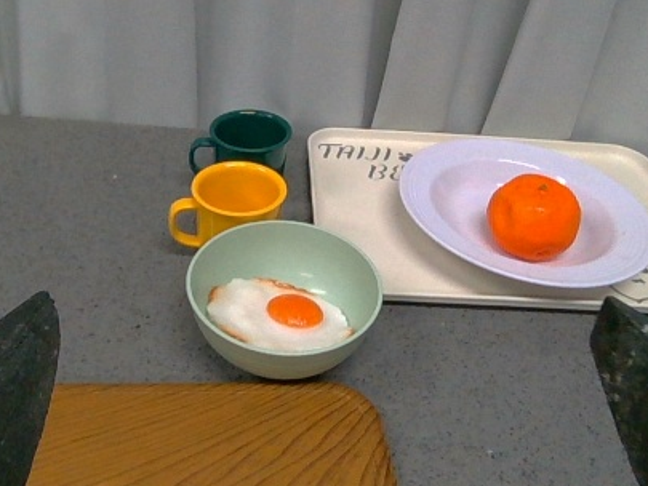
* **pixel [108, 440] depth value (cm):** 37.1
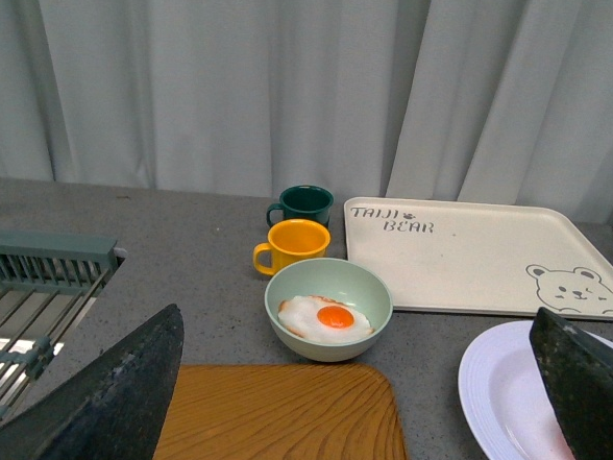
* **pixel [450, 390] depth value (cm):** 40.3
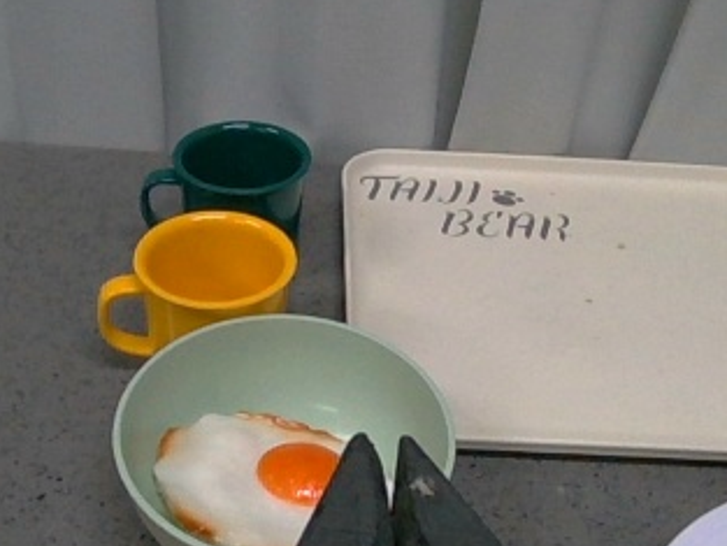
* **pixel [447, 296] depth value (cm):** 53.3
